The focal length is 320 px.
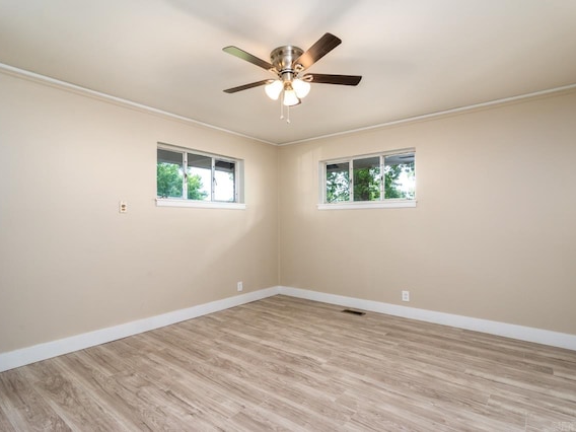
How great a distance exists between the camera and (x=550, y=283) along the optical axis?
326cm

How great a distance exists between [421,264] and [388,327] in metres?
0.88

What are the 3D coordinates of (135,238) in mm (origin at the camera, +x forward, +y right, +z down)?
(3425, -1665, 248)

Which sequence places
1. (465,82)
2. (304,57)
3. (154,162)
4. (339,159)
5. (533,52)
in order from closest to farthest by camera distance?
(304,57), (533,52), (465,82), (154,162), (339,159)

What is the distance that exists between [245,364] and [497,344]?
8.13ft

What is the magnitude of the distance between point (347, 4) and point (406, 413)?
2.55 meters

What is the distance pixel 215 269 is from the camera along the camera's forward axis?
170 inches

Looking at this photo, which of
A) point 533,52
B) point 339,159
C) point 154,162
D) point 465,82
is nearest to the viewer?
point 533,52

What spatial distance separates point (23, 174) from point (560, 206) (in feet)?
16.3

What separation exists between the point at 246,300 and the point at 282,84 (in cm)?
335

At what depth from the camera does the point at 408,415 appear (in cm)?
204

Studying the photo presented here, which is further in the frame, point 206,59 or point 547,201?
point 547,201

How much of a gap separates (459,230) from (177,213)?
3.33 metres

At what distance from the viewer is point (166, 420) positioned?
1.95 m

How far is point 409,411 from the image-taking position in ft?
6.84

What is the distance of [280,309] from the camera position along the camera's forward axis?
441cm

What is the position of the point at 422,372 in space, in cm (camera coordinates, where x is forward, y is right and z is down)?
(261, 107, 126)

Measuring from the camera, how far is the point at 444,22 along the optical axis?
2111mm

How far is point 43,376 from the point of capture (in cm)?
245

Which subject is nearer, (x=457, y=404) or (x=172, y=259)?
(x=457, y=404)

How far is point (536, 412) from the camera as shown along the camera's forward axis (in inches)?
82.6

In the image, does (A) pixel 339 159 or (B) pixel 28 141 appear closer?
(B) pixel 28 141

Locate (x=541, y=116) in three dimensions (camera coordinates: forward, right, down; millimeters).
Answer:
(3325, 2555, -1011)
